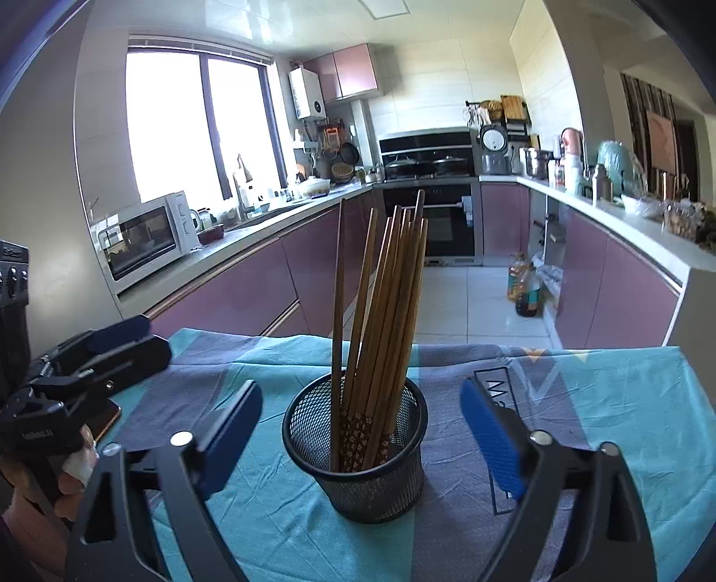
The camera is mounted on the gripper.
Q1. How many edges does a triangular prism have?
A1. Nine edges

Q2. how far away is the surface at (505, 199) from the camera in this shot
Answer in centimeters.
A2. 185.3 cm

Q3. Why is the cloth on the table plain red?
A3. It isn't red; the cloth is teal and greyish purple.

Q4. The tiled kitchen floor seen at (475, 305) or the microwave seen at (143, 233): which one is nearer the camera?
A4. the microwave

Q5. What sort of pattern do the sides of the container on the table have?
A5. A fine mesh

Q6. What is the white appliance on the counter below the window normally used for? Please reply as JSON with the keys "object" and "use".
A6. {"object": "microwave", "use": "heating food"}

